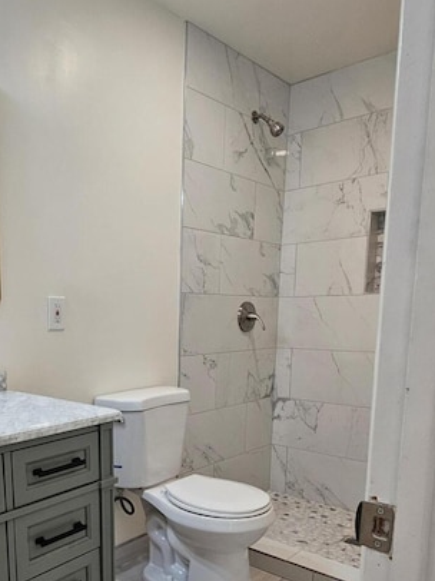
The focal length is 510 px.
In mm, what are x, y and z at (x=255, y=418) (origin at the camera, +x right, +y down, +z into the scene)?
(209, 751, 2916)

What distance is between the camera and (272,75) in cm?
307

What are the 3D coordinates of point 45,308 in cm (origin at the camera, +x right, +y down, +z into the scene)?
(-63, 7, 181)

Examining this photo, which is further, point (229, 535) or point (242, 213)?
point (242, 213)

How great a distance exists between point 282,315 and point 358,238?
57 cm

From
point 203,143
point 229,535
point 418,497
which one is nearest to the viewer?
point 418,497

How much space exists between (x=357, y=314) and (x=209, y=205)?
3.25 ft

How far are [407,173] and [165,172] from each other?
1821mm

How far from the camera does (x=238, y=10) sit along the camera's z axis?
2463 millimetres

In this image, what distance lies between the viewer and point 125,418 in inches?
75.4

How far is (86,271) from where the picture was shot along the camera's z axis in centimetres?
198

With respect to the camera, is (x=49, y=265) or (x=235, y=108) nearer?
(x=49, y=265)

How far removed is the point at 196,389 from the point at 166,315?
0.42 meters

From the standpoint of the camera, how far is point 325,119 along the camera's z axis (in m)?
3.09

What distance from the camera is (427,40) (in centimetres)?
64

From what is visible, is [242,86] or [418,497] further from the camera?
[242,86]

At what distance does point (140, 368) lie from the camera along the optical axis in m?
2.19

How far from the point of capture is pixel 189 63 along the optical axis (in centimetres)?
250

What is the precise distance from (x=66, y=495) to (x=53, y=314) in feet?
2.54

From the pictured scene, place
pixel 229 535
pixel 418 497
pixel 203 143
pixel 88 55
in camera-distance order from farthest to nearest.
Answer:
pixel 203 143
pixel 88 55
pixel 229 535
pixel 418 497

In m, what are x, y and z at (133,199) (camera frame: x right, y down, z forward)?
(-0.36, -0.36, 2.21)

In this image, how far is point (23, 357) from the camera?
1.72 meters

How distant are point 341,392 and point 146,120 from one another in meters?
1.71
